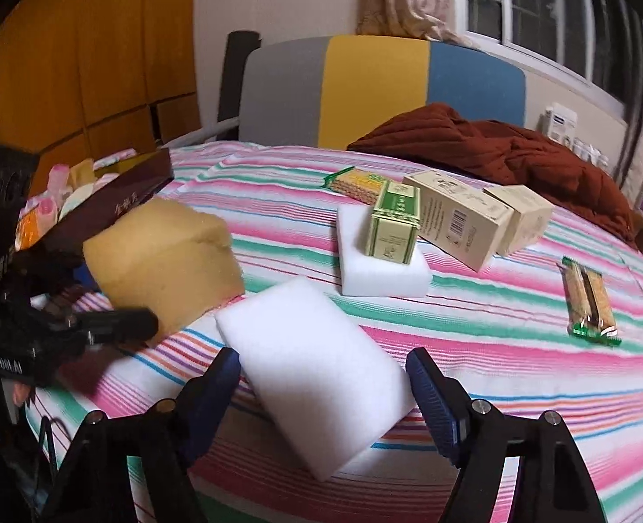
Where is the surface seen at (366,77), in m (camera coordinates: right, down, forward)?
(0.154, -0.641, 0.778)

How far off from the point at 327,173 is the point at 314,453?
32.3 cm

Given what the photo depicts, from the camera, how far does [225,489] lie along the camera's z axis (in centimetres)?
7.6

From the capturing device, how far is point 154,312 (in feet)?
0.408

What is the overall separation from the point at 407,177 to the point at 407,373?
0.170 metres

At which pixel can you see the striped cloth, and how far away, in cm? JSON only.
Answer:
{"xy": [521, 346], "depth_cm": 13.5}

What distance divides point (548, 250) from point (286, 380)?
1.006 ft

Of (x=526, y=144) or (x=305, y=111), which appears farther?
(x=305, y=111)

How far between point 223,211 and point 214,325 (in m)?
0.150

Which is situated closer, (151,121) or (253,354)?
(253,354)

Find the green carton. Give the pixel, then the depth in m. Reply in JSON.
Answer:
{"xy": [393, 223], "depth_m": 0.154}

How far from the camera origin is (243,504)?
0.072 m

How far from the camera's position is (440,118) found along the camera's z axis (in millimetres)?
373

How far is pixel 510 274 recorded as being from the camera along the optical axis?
0.640ft

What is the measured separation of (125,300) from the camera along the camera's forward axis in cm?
11.3

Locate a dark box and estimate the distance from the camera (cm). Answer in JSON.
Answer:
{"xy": [116, 200], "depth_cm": 23.7}

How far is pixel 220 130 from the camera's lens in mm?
926

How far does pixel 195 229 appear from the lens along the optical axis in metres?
0.128

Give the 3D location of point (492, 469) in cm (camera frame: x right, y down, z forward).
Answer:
(4.1, 4.8, 4.0)

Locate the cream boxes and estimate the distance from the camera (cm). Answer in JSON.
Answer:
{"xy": [460, 223], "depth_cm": 19.5}

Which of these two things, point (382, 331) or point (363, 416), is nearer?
point (363, 416)
